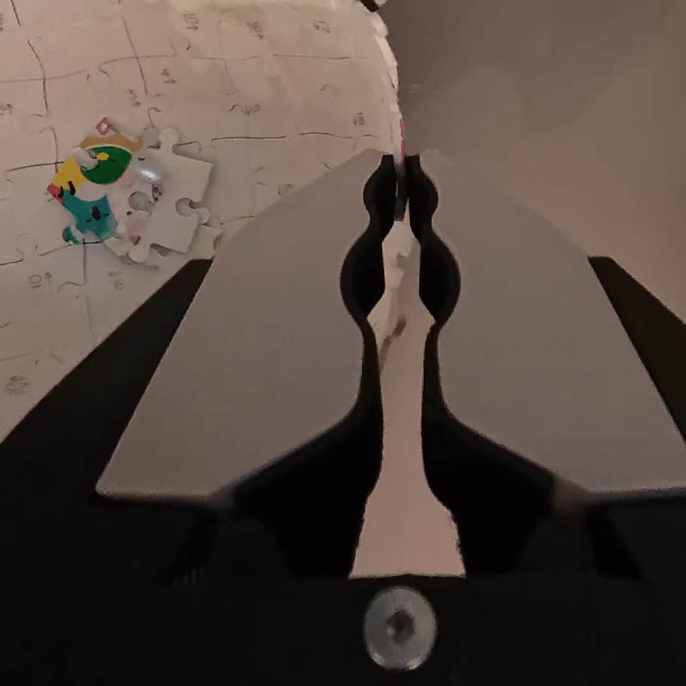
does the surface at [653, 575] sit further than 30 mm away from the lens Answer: Yes.
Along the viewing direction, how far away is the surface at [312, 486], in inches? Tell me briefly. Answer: Relative to the camera, the surface at [312, 486] sits at a depth of 3.0 in.
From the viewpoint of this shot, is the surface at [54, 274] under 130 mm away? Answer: No.
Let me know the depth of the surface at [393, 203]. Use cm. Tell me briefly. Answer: The z-distance from the camera to the surface at [393, 203] is 12.0 cm.
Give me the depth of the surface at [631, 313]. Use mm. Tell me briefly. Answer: The depth of the surface at [631, 313] is 84 mm.
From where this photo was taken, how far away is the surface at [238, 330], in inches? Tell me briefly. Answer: The surface at [238, 330] is at a depth of 3.4 in.
